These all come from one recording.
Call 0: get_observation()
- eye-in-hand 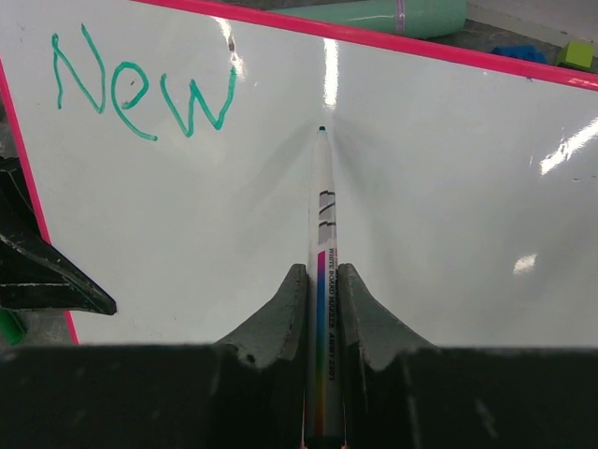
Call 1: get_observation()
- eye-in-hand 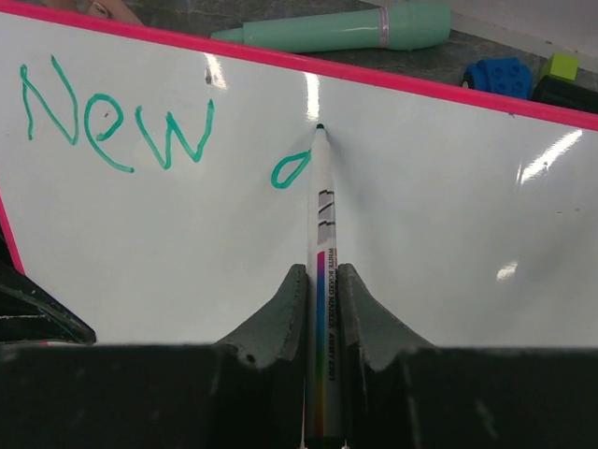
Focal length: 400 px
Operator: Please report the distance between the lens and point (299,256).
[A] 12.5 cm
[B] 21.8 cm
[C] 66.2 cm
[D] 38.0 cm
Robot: [B]
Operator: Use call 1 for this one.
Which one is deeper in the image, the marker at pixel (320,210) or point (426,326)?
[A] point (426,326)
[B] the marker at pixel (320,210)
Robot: [A]
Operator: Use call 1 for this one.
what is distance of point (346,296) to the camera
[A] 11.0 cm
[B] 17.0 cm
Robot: [A]
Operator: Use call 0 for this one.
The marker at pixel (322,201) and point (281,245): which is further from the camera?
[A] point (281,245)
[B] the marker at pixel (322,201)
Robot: [A]
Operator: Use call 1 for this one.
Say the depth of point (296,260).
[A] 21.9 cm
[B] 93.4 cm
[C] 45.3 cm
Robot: [A]
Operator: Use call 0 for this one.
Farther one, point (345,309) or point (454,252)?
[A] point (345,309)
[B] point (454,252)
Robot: [B]
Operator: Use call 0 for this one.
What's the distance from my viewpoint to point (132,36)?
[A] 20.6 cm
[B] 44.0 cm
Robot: [A]
